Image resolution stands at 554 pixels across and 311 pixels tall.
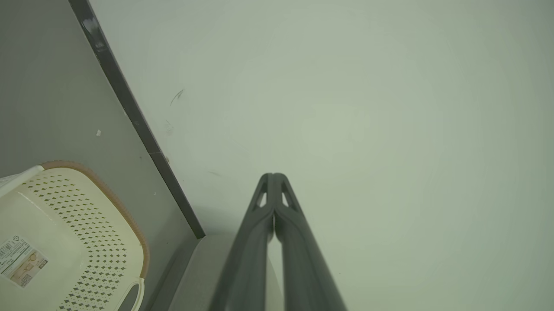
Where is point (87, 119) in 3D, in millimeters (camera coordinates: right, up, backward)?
(-425, 69, -462)

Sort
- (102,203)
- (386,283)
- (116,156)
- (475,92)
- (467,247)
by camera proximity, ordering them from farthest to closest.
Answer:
1. (386,283)
2. (467,247)
3. (116,156)
4. (475,92)
5. (102,203)

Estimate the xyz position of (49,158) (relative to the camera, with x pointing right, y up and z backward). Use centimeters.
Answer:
(-42.9, -1.6, -38.1)

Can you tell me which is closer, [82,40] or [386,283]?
[82,40]

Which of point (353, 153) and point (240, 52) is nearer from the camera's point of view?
point (240, 52)

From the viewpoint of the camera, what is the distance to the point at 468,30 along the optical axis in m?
0.396

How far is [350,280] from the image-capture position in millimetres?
883

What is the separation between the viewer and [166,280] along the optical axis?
59.9 centimetres

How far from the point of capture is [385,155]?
0.563 meters

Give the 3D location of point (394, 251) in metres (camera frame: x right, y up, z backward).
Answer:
(0.423, -0.367, -0.753)

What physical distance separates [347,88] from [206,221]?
2.169 ft

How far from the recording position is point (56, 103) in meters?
0.401

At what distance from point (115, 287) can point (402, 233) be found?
79.1cm

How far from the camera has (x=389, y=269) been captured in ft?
2.663

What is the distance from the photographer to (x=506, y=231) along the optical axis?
2.116 feet

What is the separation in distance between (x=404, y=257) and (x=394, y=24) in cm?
77.2

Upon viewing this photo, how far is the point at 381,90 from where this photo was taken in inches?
18.86

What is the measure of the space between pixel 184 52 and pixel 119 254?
45.1 centimetres

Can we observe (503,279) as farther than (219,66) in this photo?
Yes

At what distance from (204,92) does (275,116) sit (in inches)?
7.33

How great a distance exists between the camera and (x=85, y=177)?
32.1 cm

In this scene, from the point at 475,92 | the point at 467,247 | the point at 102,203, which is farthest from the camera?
the point at 467,247

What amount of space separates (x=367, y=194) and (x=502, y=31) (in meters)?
0.478
